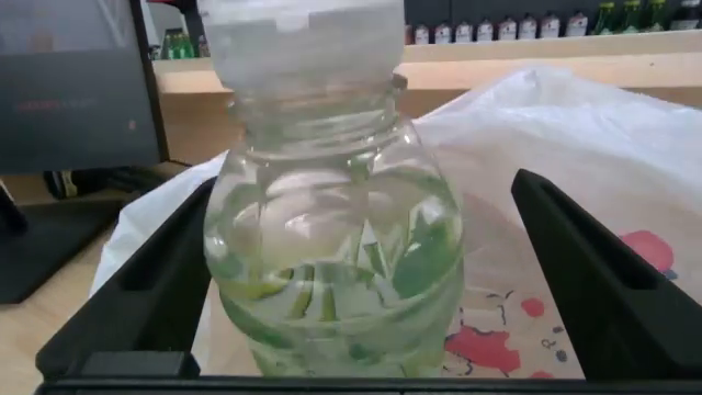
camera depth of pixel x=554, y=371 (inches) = 10
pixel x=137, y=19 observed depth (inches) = 13
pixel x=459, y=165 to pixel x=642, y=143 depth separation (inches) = 2
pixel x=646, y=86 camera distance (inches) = 9
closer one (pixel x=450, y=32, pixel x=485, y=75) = pixel x=485, y=75
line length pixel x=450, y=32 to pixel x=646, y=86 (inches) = 62
